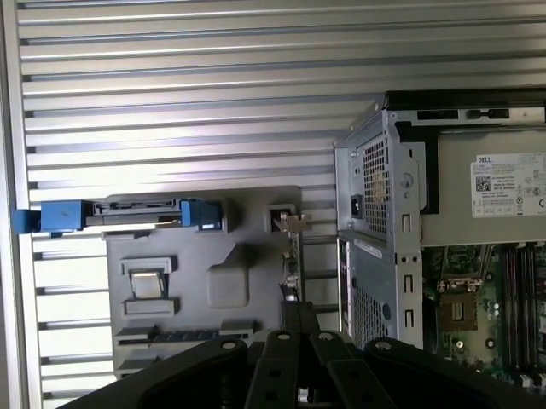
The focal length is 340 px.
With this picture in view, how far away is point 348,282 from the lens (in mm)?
326

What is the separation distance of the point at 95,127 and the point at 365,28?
1.060 feet

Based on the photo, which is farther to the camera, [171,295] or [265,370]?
[171,295]

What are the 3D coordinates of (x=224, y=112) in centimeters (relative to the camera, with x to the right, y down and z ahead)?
(-5.4, -10.6, 37.6)

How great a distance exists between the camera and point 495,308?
36.8cm

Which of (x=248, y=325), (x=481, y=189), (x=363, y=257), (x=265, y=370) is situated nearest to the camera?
(x=265, y=370)

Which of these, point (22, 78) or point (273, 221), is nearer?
point (273, 221)

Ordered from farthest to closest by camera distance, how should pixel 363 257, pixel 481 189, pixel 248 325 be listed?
pixel 248 325, pixel 363 257, pixel 481 189

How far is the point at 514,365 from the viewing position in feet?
1.210

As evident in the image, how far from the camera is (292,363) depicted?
0.094 metres

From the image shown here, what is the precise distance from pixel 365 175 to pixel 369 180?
0.039ft

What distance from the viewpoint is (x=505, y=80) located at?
1.241 feet

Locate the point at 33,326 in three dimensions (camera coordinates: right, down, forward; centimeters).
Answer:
(-27.0, 13.4, 37.5)

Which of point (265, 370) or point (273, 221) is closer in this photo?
point (265, 370)

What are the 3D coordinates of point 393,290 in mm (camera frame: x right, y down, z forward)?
(77, 52, 214)

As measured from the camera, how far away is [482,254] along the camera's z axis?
0.354m

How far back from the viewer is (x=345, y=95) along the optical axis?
0.378m

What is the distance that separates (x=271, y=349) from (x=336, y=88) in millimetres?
334

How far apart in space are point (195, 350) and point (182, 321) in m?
0.292

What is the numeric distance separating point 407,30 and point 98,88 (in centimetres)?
35.3

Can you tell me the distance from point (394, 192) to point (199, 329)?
269 millimetres

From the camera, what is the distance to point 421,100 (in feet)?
0.696

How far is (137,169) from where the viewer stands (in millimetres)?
376
